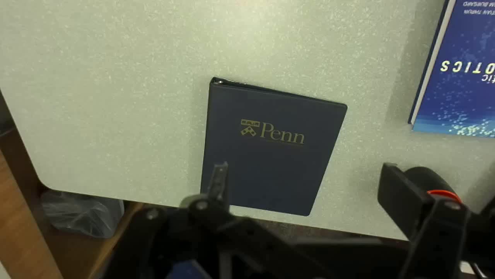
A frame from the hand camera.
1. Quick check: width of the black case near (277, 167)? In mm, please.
261 mm
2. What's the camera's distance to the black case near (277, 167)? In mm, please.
613 mm
